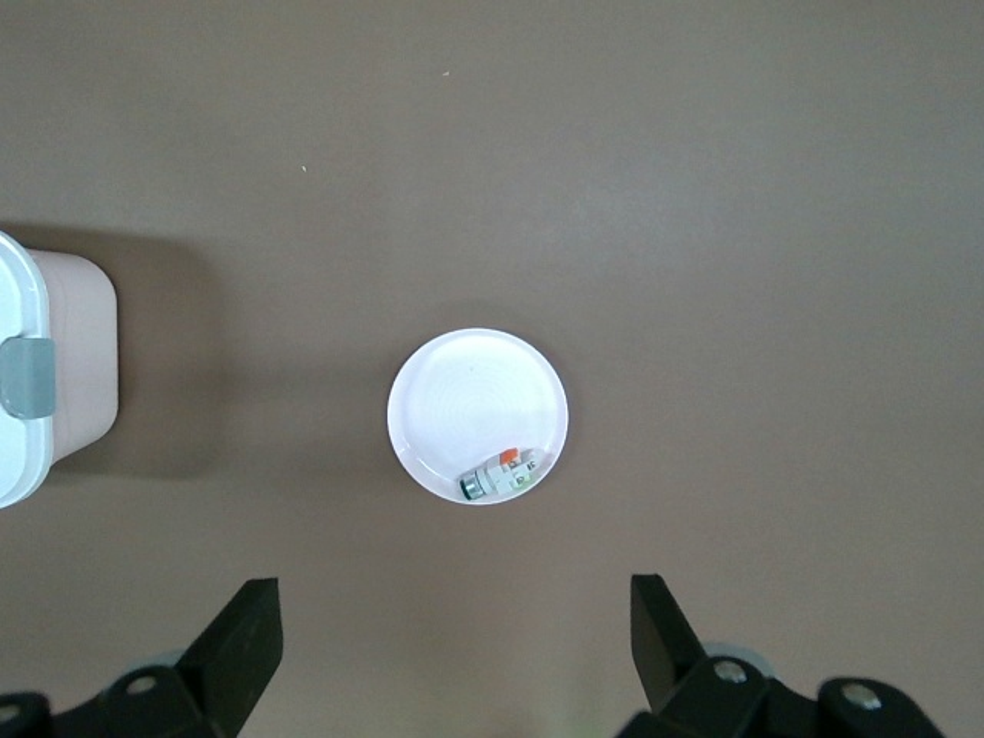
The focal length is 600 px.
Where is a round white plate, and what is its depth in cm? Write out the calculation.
Pixel: (477, 392)
Endpoints: (388, 417), (568, 417)
Size in the image = 568 - 388 = 180 px
Actual size ≈ 18.5 cm
Depth = focal length × actual size / size in the image = 600 × 18.5 / 180 = 61.7 cm
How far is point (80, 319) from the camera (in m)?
0.536
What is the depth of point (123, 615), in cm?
67.4
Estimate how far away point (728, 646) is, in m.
0.662
